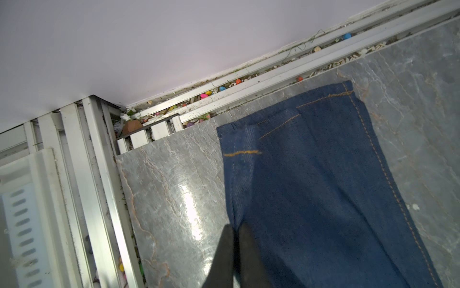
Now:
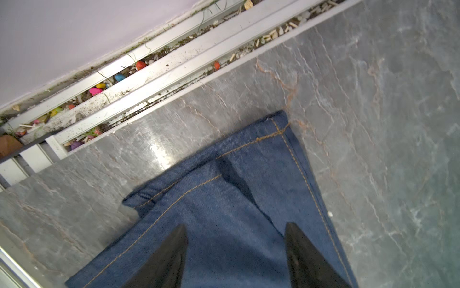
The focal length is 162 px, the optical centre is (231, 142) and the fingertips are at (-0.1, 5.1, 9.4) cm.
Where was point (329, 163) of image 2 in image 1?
[405, 152]
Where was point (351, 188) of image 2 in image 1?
[433, 179]
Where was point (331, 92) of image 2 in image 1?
[398, 94]
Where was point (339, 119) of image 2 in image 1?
[408, 115]
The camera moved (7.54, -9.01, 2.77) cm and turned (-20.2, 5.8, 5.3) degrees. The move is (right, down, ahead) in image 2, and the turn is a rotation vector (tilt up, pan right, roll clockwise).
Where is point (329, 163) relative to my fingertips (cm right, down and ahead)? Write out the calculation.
In image 1: (405, 152)
Lens distortion: small
Corrected for the turn = (405, 152) rotated by (20.2, -5.8, -5.3) degrees = (379, 80)
Shift in y = 80 - 163 = -83 px
Pixels from centre = 80 - 142 = -62 px
Depth = (focal length * move down - pixels from centre * move ahead) / shift = (162 * (-9.01) - (-62) * 2.77) / (-83) = (-1459.62 - (-171.74)) / (-83) = -1287.88 / (-83) = 15.5 cm
Right of the camera = (x - centre x) * depth / focal length = (329 - 231) * 15.5 / 162 = 9.4 cm
Down from the camera = (y - centre y) * depth / focal length = (163 - 142) * 15.5 / 162 = 2.0 cm
From the fingertips = (right, down, depth) - fingertips = (9.4, 2.0, 15.5) - (-0.1, 5.1, 9.4) = (9.5, -3.1, 6.1) cm
Between the fingers? no
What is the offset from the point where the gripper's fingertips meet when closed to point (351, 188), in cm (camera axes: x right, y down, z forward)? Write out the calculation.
In image 1: (433, 179)
Lens distortion: small
Corrected for the turn = (433, 179) rotated by (20.2, -5.8, -5.3) degrees = (396, 104)
Shift in y = 104 - 188 = -84 px
Pixels from centre = 104 - 142 = -38 px
Depth = (focal length * move down - pixels from centre * move ahead) / shift = (162 * (-9.01) - (-38) * 2.77) / (-84) = (-1459.62 - (-105.26)) / (-84) = -1354.36 / (-84) = 16.1 cm
Right of the camera: about 11.9 cm
Down from the camera: about 4.3 cm
From the fingertips = (right, down, depth) - fingertips = (11.9, 4.3, 16.1) - (-0.1, 5.1, 9.4) = (12.0, -0.8, 6.7) cm
Between the fingers? no
